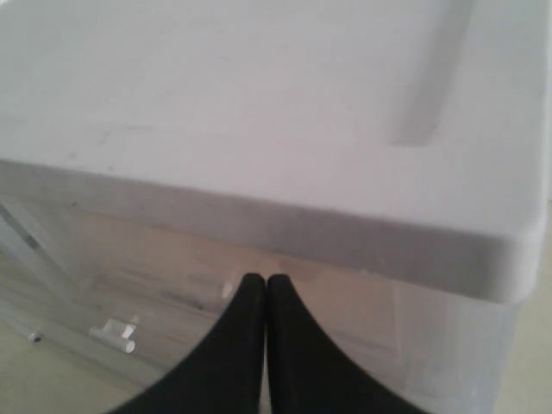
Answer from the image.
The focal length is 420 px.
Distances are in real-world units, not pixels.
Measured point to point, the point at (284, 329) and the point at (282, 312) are 0.7 cm apart.
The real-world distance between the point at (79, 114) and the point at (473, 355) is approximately 14.3 cm.
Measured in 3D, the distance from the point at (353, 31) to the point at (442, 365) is 10.4 cm.
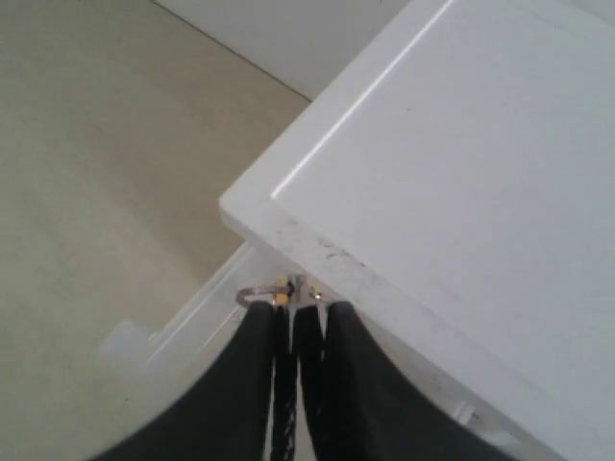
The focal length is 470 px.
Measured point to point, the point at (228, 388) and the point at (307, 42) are 46.5 cm apart.
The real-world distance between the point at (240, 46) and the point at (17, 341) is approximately 39.9 cm.
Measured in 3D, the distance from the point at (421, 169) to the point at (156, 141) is 37.9 cm.
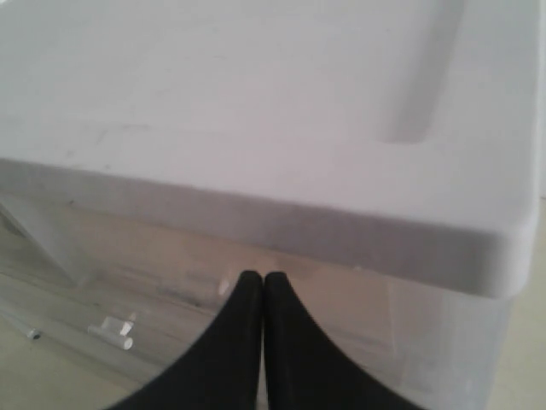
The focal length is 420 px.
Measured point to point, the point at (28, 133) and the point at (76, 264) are 8.1 cm apart.
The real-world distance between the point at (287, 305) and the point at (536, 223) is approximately 5.1 cm.
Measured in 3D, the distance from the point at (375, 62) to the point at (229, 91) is 4.4 cm.
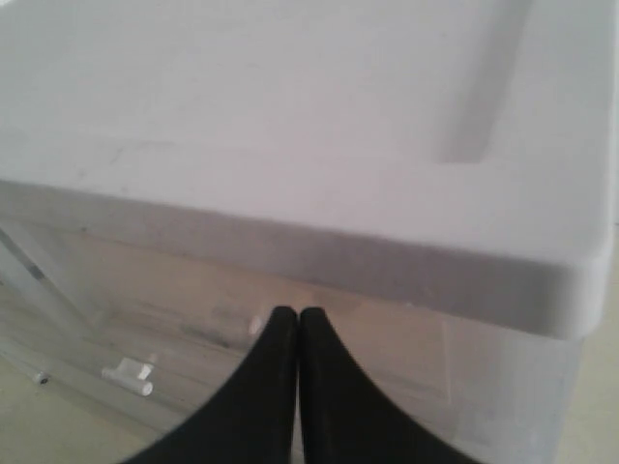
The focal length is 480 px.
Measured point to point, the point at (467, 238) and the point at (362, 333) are 6.1 cm apart.
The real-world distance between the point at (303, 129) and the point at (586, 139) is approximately 6.0 cm.
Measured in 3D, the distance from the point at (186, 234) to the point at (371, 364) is 6.9 cm.
